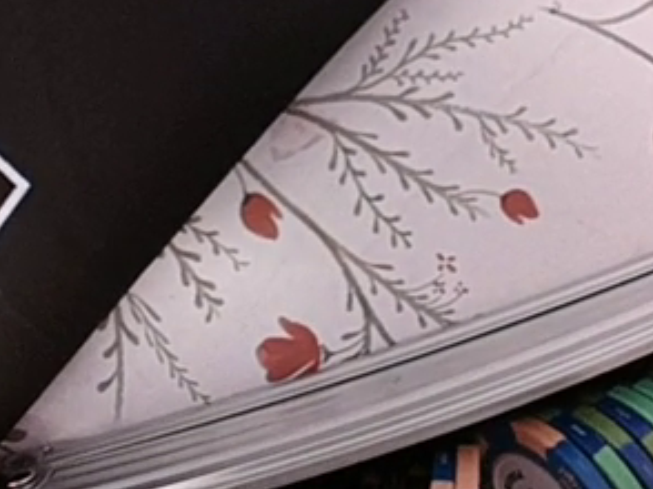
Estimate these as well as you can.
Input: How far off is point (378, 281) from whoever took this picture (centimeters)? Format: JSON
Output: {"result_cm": 13}
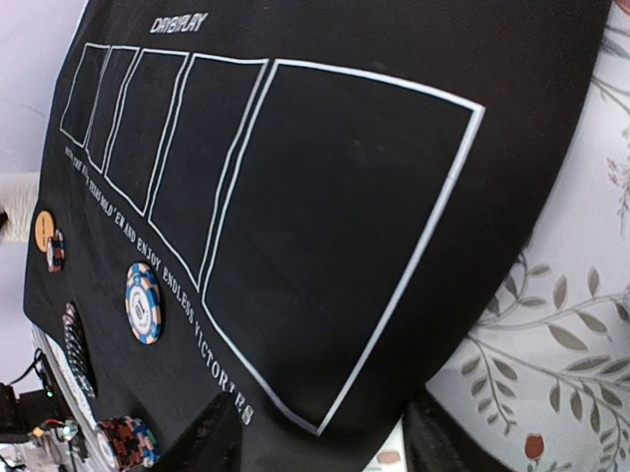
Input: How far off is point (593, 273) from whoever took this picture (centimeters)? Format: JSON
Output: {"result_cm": 7}
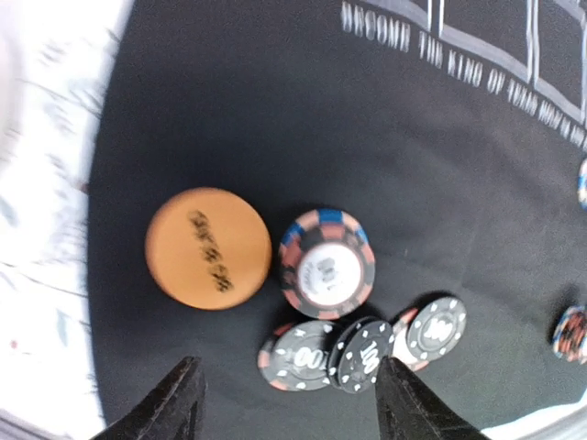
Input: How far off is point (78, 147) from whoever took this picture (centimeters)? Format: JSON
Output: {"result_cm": 11}
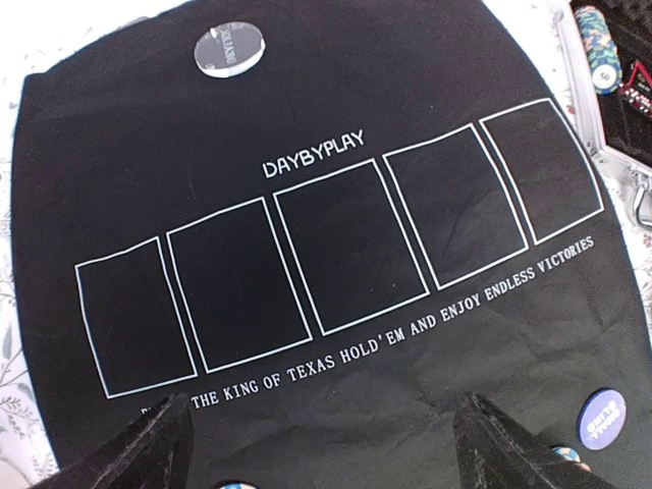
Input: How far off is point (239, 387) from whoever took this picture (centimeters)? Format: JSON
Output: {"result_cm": 19}
